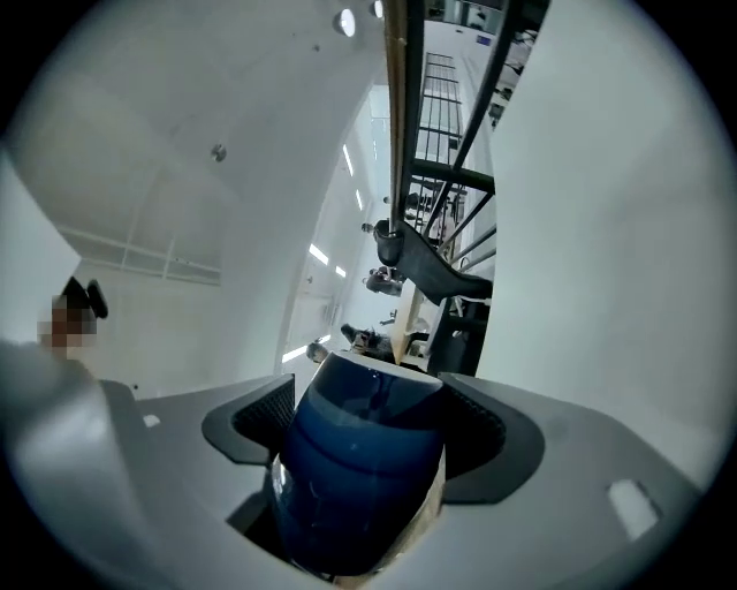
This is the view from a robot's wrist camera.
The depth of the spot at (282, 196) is 220 centimetres.
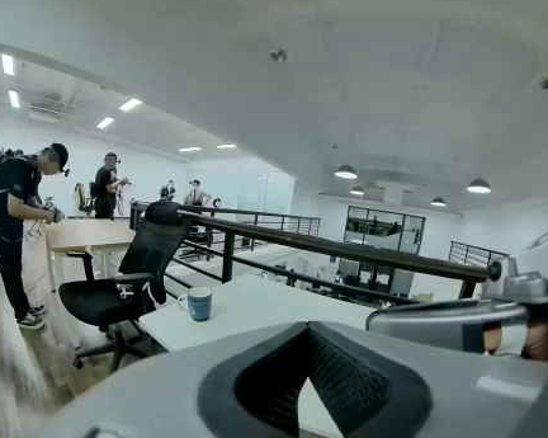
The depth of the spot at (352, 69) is 224 centimetres.
